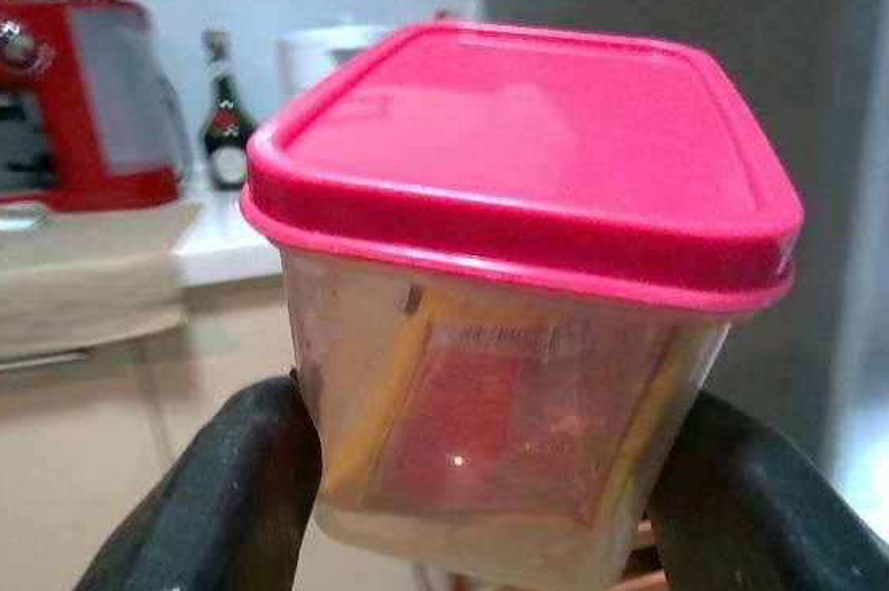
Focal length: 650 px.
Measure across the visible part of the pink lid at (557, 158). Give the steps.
True span ~ 6.1 cm
Edge pixels: (276, 118), (793, 192)
Apparent span = sqrt((793 - 276)**2 + (192 - 118)**2) = 522 px
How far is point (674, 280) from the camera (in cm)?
6.4
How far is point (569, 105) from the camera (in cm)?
9.9
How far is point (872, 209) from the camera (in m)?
0.268
